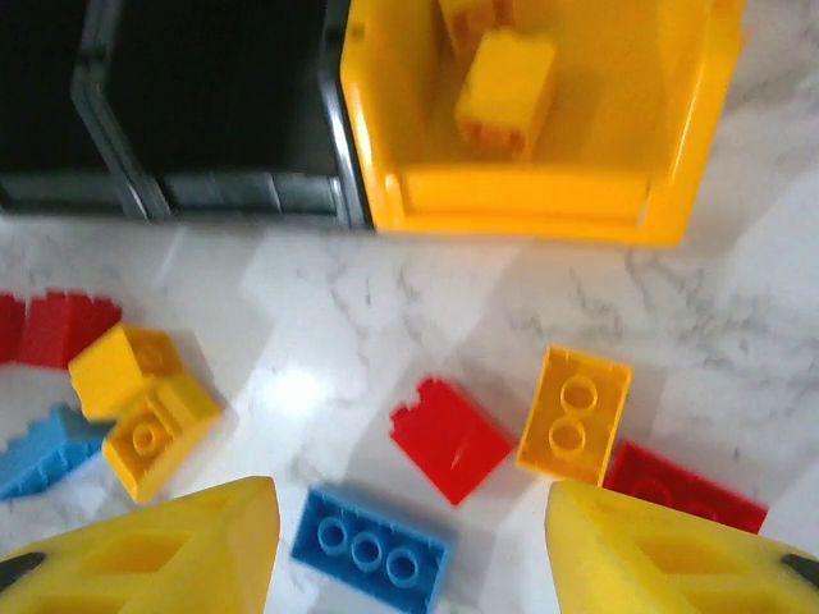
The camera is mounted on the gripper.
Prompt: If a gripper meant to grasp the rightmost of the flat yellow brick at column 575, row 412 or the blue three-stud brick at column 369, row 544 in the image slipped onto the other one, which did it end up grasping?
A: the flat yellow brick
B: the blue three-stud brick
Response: B

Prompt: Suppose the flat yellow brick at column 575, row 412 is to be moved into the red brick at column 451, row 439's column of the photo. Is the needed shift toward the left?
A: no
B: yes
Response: B

